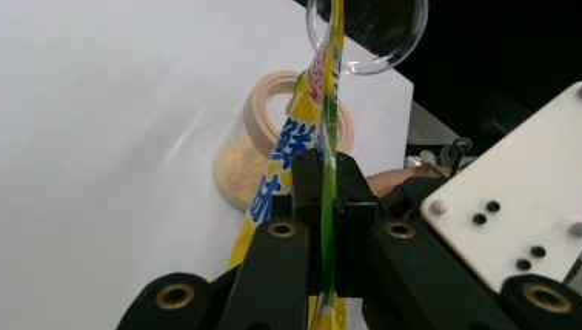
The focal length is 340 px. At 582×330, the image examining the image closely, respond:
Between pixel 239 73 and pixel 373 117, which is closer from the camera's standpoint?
pixel 239 73

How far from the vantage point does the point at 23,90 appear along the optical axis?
24.5 cm

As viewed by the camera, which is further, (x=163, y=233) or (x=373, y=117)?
(x=373, y=117)

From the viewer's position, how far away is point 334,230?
8.5cm

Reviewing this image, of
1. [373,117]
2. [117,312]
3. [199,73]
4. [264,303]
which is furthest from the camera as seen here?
[373,117]

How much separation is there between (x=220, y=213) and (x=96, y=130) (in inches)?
4.57

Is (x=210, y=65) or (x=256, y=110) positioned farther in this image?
(x=210, y=65)

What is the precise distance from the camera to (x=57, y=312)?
0.193 m

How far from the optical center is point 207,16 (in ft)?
1.229

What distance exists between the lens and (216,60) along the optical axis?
349 mm

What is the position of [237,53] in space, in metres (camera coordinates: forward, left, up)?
(0.370, 0.059, 0.123)

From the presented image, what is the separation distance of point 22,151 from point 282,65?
0.265 metres

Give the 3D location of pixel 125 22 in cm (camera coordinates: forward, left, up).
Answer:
(31.9, 15.8, 13.6)

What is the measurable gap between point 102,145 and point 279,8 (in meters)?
0.300

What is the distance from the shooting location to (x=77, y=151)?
24.3 centimetres

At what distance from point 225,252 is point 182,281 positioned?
204mm

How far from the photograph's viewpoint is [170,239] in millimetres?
244

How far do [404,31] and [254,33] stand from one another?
0.710ft

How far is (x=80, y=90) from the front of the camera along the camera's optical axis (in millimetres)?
266

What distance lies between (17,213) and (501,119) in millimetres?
476

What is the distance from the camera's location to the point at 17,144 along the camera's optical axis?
0.226m

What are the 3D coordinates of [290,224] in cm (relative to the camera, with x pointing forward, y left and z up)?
(7.7, 0.0, -1.4)

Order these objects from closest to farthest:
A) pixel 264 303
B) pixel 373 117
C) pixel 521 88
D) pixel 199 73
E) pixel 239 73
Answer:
pixel 264 303, pixel 199 73, pixel 239 73, pixel 373 117, pixel 521 88
